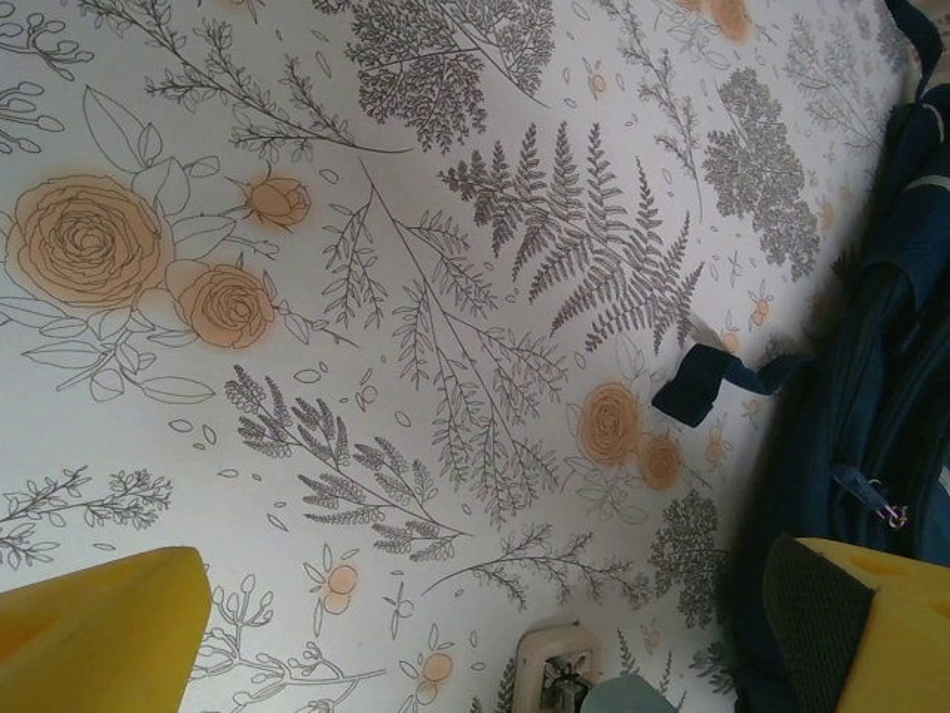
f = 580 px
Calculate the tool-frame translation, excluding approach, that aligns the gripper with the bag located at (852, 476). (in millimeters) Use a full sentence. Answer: The alignment correction needed for the bag located at (852, 476) in the tool frame is 189 millimeters right and 111 millimeters down.
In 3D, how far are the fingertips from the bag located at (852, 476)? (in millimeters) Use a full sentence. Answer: Right now, the bag located at (852, 476) is 277 millimeters from the gripper tips.
